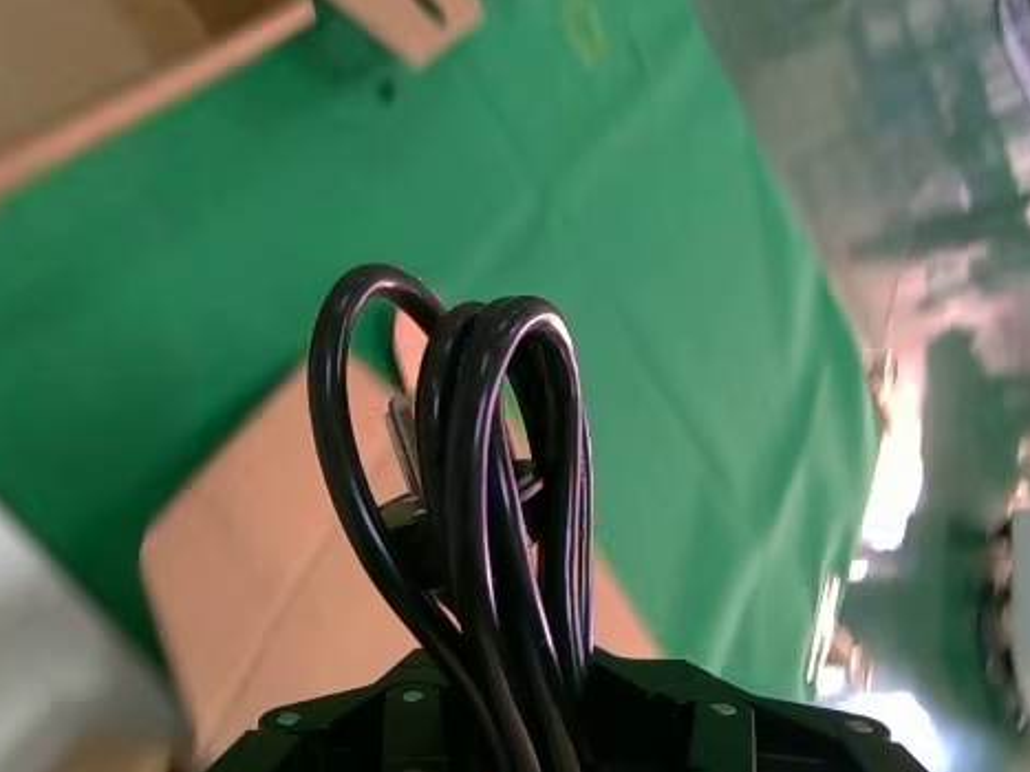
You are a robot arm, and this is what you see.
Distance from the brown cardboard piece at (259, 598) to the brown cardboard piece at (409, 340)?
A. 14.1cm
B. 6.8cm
A
